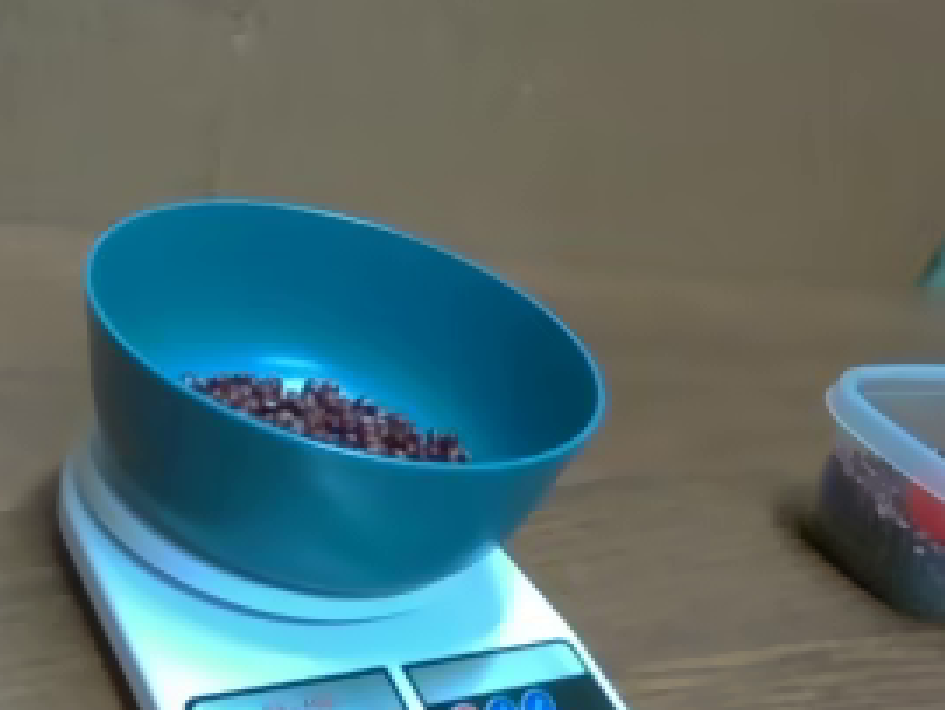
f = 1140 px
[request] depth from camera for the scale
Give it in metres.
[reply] 0.347 m
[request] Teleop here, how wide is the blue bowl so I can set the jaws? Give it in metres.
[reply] 0.136 m
